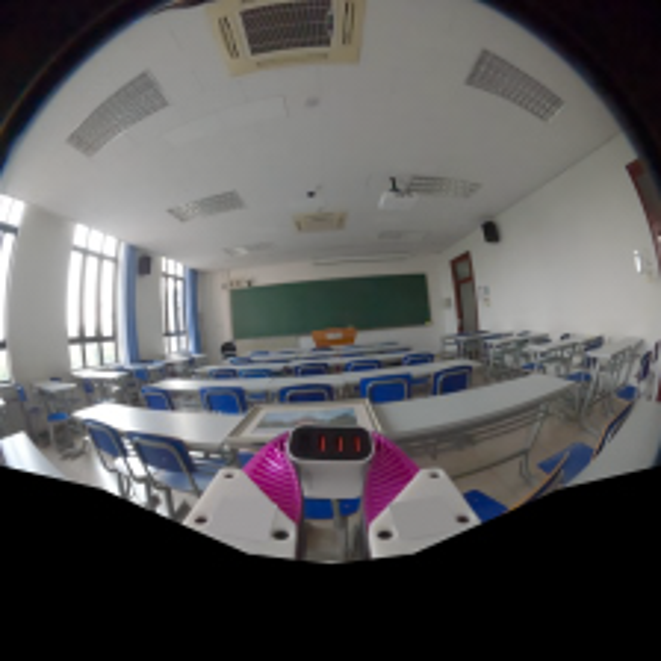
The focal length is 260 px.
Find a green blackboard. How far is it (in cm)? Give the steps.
Pixel: (379, 302)
Edges: (235, 312), (426, 298)
Apparent size = √((426 − 235)² + (312 − 298)²) = 192 px
True size ≈ 535.7 cm
Distance = focal length × true size / apparent size = 260 × 535.7 / 192 = 725.4 cm
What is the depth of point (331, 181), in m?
3.016
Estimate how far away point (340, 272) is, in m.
6.968
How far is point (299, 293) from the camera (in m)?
6.833
